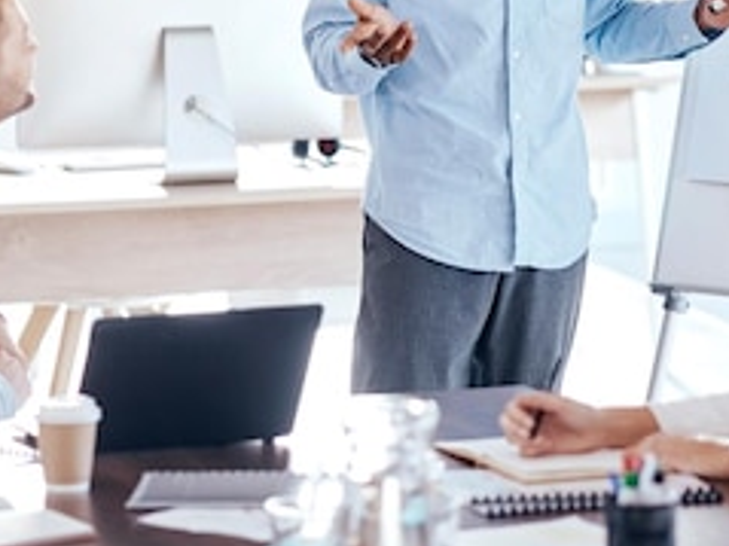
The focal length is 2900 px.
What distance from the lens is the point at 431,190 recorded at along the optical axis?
4377mm

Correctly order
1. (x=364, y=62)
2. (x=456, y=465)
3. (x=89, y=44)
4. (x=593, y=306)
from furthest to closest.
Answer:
(x=593, y=306) → (x=89, y=44) → (x=364, y=62) → (x=456, y=465)

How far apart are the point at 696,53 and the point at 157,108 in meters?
0.96

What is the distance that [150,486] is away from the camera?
307 centimetres

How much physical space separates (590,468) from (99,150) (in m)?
2.75

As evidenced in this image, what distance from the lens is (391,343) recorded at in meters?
4.35

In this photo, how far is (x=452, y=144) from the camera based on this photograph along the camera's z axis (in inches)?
173

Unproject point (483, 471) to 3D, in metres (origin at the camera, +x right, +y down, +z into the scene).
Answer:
(0.13, 0.21, 3.13)

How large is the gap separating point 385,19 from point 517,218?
0.43 m

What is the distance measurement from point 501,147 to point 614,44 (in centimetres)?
34

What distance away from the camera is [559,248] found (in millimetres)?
4434

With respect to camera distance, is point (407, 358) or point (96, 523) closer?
point (96, 523)

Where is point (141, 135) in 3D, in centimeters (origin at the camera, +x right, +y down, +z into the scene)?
(-39, -24, 515)

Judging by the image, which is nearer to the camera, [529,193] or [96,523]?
[96,523]

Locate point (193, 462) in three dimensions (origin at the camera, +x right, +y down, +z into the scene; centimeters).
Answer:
(-19, 21, 325)

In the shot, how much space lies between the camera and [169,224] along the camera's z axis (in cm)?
515

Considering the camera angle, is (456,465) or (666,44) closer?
(456,465)

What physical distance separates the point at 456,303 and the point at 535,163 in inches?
9.8

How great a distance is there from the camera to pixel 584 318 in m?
8.48

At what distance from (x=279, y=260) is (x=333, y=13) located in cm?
91

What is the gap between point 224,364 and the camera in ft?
10.8

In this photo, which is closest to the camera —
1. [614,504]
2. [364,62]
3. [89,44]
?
[614,504]

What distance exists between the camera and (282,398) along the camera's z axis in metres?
3.34
